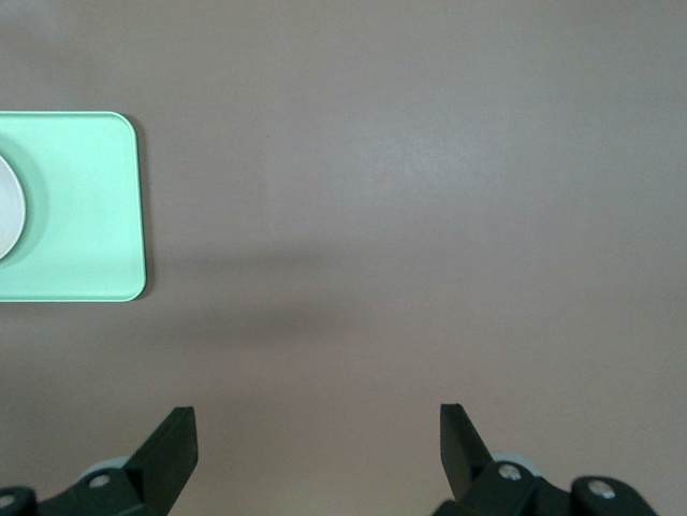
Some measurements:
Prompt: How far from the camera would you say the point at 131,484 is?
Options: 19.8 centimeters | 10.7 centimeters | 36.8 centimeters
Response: 10.7 centimeters

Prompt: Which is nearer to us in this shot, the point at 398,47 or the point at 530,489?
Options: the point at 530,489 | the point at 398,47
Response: the point at 530,489

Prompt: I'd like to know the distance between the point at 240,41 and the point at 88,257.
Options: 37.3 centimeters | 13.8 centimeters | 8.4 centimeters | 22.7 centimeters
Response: 37.3 centimeters

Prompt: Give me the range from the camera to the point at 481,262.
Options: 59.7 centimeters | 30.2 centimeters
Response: 59.7 centimeters

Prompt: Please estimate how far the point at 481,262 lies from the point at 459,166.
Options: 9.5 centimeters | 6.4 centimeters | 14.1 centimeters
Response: 14.1 centimeters

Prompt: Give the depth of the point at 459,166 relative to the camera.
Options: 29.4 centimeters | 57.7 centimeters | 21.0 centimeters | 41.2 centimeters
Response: 57.7 centimeters

